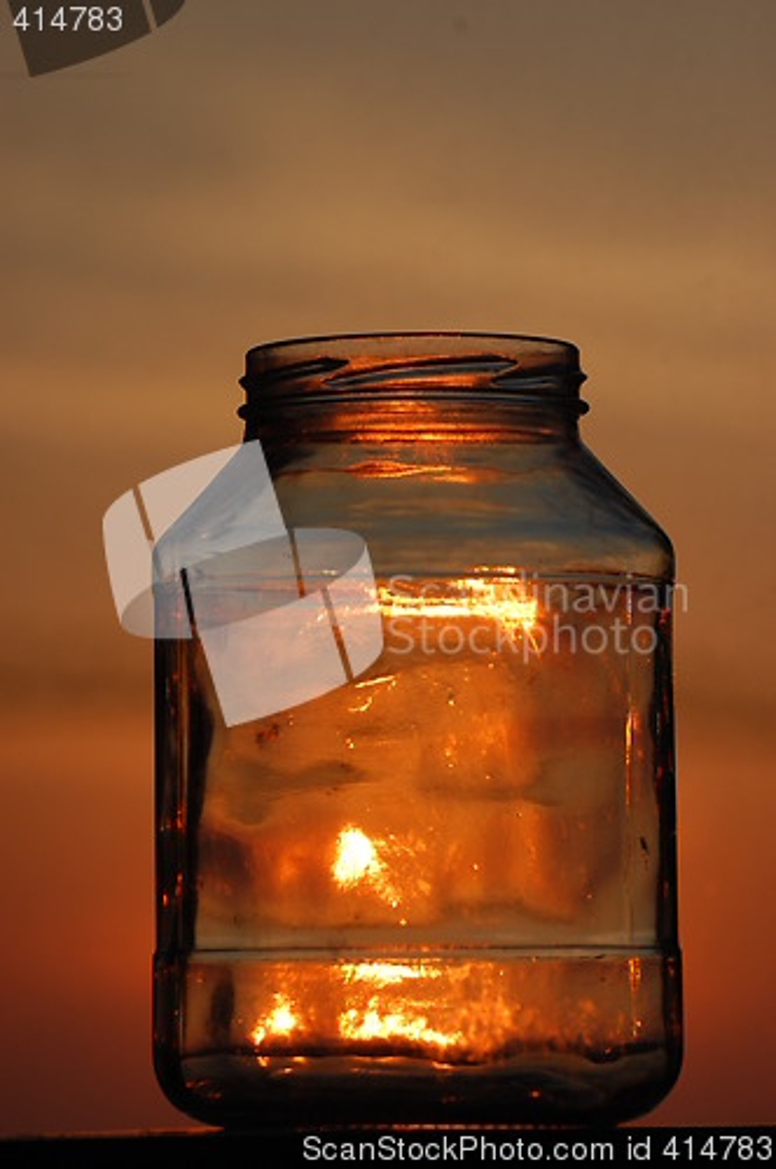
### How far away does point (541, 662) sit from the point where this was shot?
69.2 cm

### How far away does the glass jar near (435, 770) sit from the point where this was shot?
68.3 cm

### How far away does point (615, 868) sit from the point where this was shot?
69.3 cm

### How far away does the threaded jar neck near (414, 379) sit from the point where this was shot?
69.6 cm

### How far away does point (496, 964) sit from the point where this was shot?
67.5 cm

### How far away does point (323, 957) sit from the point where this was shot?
67.7 cm

